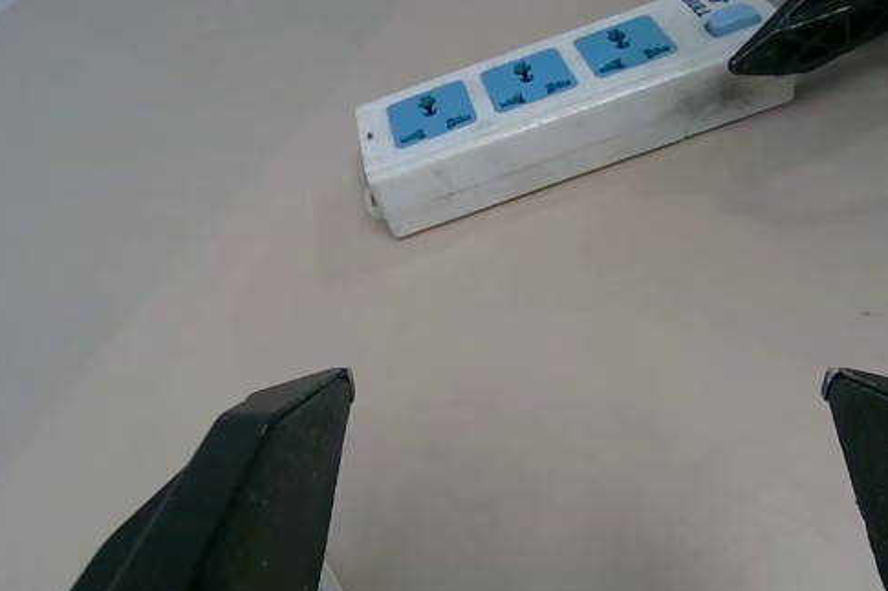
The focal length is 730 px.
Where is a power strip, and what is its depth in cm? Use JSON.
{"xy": [610, 90], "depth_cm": 28.0}
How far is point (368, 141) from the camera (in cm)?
29.8
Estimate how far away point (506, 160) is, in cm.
28.9
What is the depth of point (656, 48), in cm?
28.7
